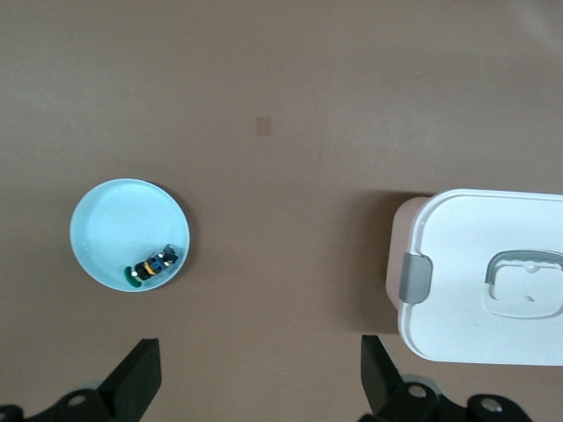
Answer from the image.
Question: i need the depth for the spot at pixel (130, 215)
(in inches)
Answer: 21.6

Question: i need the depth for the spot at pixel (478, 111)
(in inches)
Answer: 22.1

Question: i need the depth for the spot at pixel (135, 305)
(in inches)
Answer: 22.6

